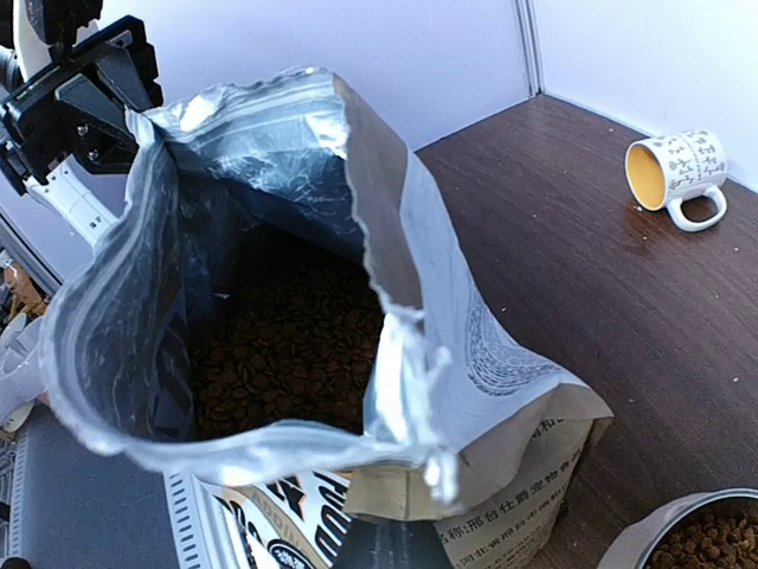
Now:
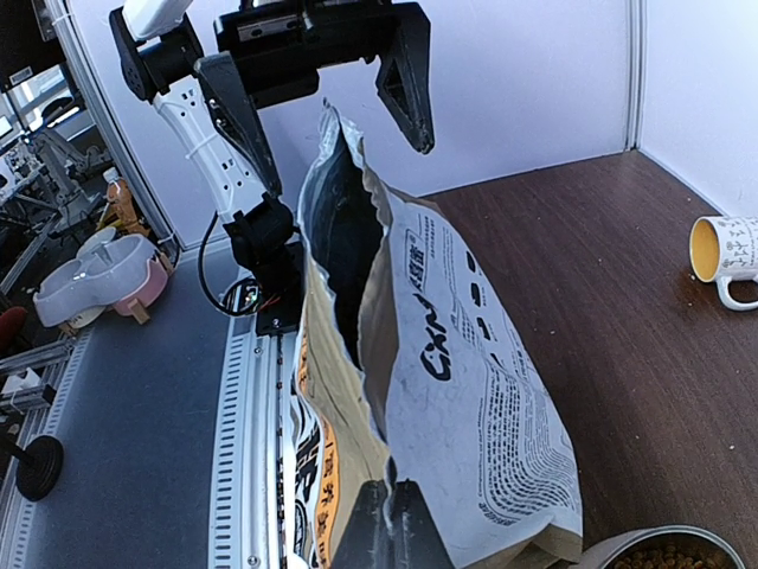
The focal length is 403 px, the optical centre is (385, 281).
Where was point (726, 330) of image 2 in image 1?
[691, 254]
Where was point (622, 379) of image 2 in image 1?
[596, 341]
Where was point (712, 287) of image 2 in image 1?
[663, 214]
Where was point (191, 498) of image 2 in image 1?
out of view
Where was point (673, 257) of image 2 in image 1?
[612, 193]
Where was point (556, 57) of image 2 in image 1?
[436, 17]
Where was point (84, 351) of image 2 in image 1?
[25, 457]
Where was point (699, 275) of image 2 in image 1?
[645, 205]
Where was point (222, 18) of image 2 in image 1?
moved
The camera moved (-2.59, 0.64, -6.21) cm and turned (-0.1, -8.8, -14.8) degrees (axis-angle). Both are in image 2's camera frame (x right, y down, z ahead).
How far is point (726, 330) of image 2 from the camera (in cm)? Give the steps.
Same point in image 1: (691, 254)
Lens distortion: too large to triangulate
Estimated depth: about 37.2 cm
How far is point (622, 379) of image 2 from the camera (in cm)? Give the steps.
Same point in image 1: (596, 341)
Lens distortion: too large to triangulate
Estimated depth: about 37.4 cm
